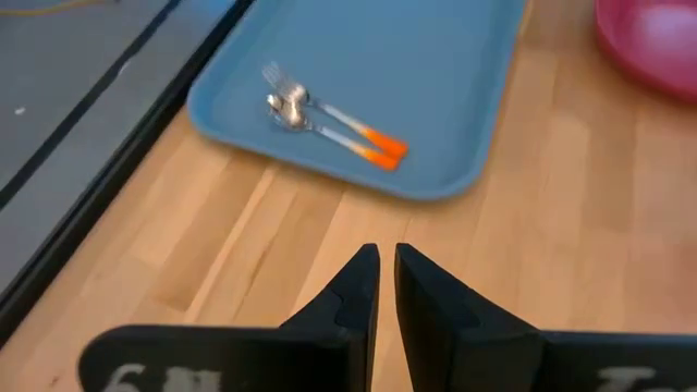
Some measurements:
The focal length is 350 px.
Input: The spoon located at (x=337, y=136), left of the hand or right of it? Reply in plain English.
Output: In the photo, the spoon located at (x=337, y=136) is found to the left of the gripper.
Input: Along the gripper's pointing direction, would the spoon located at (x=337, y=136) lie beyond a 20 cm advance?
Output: Yes.
